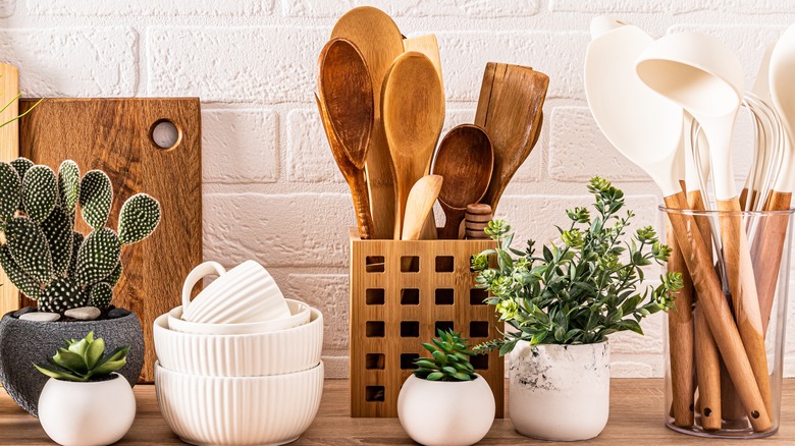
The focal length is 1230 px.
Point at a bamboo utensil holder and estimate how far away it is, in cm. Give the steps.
Pixel: (413, 314)
Edges: (364, 415), (447, 240)
Span in the image = sqrt((447 - 364)^2 + (415 - 240)^2) = 194 px
Real span ≈ 15.9 cm
Distance from the camera = focal length * real span / span in the image = 1230 * 15.9 / 194 = 100.8 cm
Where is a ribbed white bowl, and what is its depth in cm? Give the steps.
Pixel: (240, 349)
Edges: (156, 351), (321, 347)
Span in the image = sqrt((321 - 156)^2 + (351 - 347)^2) = 165 px
Real span ≈ 12.3 cm
Distance from the camera = focal length * real span / span in the image = 1230 * 12.3 / 165 = 91.7 cm
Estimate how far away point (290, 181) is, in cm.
113.8
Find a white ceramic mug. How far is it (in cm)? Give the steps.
Pixel: (233, 295)
Edges: (182, 294), (283, 296)
Span in the image = sqrt((283 - 182)^2 + (296 - 294)^2) = 101 px
Real span ≈ 7.7 cm
Distance from the camera = focal length * real span / span in the image = 1230 * 7.7 / 101 = 93.8 cm
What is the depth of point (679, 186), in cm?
97.7
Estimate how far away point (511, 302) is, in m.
0.925
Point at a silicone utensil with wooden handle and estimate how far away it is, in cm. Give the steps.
Pixel: (665, 172)
Edges: (603, 35), (765, 429)
Span in the image = sqrt((765 - 603)^2 + (429 - 35)^2) = 426 px
Real span ≈ 34.5 cm
Distance from the camera = focal length * real span / span in the image = 1230 * 34.5 / 426 = 99.6 cm
